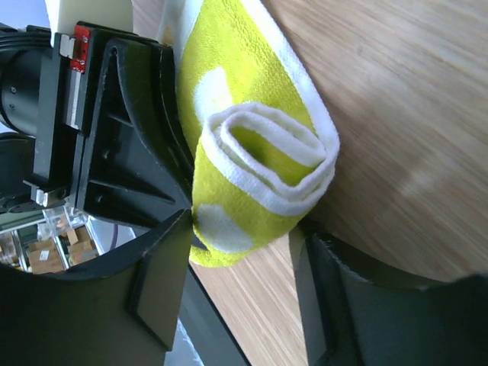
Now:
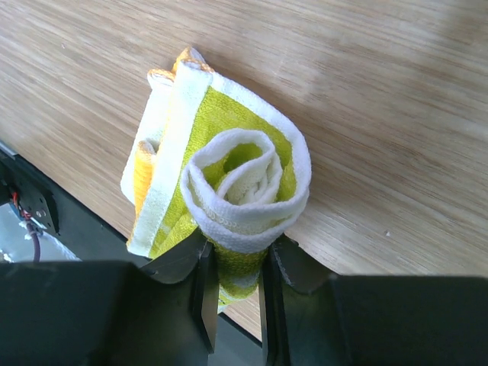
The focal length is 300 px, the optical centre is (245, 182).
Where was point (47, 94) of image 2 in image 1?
hidden
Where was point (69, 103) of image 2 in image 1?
hidden
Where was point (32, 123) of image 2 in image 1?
hidden
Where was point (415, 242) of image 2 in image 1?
out of view
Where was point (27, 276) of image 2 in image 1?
on the gripper
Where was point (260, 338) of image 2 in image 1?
on the gripper
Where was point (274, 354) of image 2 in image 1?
on the gripper
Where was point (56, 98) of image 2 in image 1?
hidden
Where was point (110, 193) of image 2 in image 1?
hidden
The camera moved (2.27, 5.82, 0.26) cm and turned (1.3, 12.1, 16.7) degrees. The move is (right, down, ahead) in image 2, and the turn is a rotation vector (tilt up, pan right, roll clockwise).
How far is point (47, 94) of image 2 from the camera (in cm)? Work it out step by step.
Same point in image 1: hidden, so can't triangulate
Estimated depth: about 23.4 cm
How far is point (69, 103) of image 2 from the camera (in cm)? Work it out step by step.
Same point in image 1: hidden, so can't triangulate
Estimated depth: about 22.2 cm
